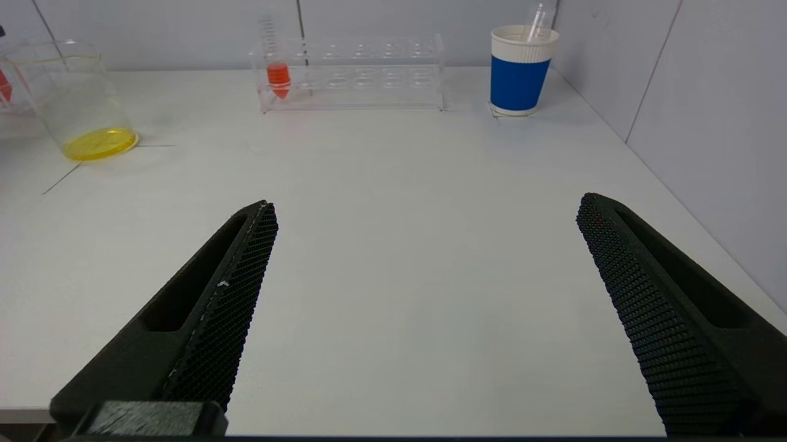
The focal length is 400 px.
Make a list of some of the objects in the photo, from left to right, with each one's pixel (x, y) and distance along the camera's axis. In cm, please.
clear plastic beaker: [66, 83], 38.5 cm
clear plastic tube: [267, 24], 58.2 cm
blue paper cup: [519, 67], 45.8 cm

